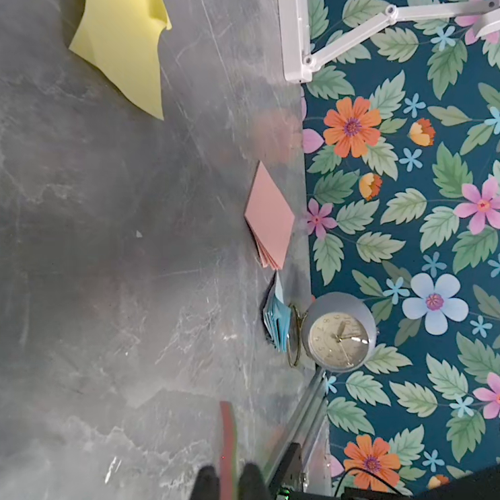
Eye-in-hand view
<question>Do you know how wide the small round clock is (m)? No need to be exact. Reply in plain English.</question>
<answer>The breadth of the small round clock is about 0.08 m.</answer>
